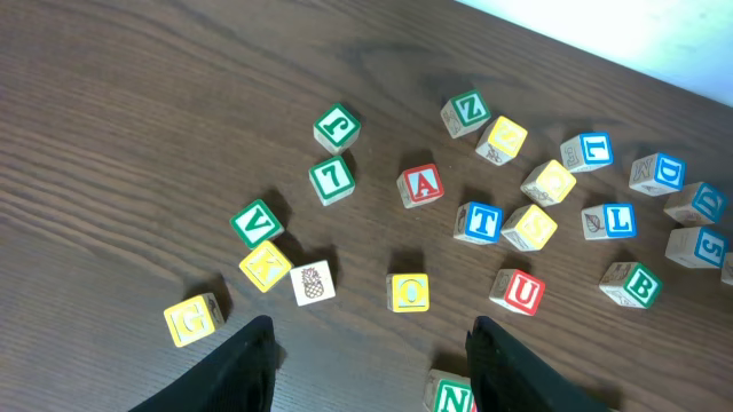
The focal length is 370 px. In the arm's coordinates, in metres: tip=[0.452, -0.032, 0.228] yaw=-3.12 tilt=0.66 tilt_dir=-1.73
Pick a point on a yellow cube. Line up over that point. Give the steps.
Yellow cube: at (548, 184)
Spot straight below the gripper: (329, 298)
Error right in the image ≈ 0.191 m
Error up in the image ≈ 0.100 m
Image right, in the arm's axes = (cos(yaw), sin(yaw)) = (cos(-3.12), sin(-3.12)) = (-1.000, -0.022)
Image up, in the arm's axes = (-sin(yaw), cos(yaw)) = (0.022, -1.000)
Move = error right × image right + error up × image up = 0.191 × (-1.000, -0.022) + 0.100 × (0.022, -1.000) = (-0.189, -0.104) m
New position = tip + move = (0.452, -0.032) + (-0.189, -0.104) = (0.263, -0.136) m
Distance to move = √((-0.189)² + (-0.104)²) = 0.216 m
Lined up to begin with (within 0.02 m)? 0.216 ≥ 0.02, so no
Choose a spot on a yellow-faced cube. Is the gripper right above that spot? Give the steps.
Yellow-faced cube: at (266, 267)
Spot straight below the gripper: (329, 298)
Error right in the image ≈ -0.050 m
Error up in the image ≈ 0.024 m
Image right, in the arm's axes = (cos(yaw), sin(yaw)) = (cos(-3.12), sin(-3.12)) = (-1.000, -0.022)
Image up, in the arm's axes = (-sin(yaw), cos(yaw)) = (0.022, -1.000)
Move = error right × image right + error up × image up = -0.050 × (-1.000, -0.022) + 0.024 × (0.022, -1.000) = (0.051, -0.023) m
New position = tip + move = (0.452, -0.032) + (0.051, -0.023) = (0.503, -0.055) m
Distance to move = √(0.051² + (-0.023)²) = 0.056 m
Lined up (within 0.02 m)? 0.056 ≥ 0.02, so no
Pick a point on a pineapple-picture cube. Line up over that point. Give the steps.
Pineapple-picture cube: at (312, 278)
Spot straight below the gripper: (329, 298)
Error right in the image ≈ -0.015 m
Error up in the image ≈ 0.015 m
Image right, in the arm's axes = (cos(yaw), sin(yaw)) = (cos(-3.12), sin(-3.12)) = (-1.000, -0.022)
Image up, in the arm's axes = (-sin(yaw), cos(yaw)) = (0.022, -1.000)
Move = error right × image right + error up × image up = -0.015 × (-1.000, -0.022) + 0.015 × (0.022, -1.000) = (0.015, -0.015) m
New position = tip + move = (0.452, -0.032) + (0.015, -0.015) = (0.467, -0.047) m
Distance to move = √(0.015² + (-0.015)²) = 0.021 m
Lined up to begin with (within 0.02 m)? 0.021 ≥ 0.02, so no
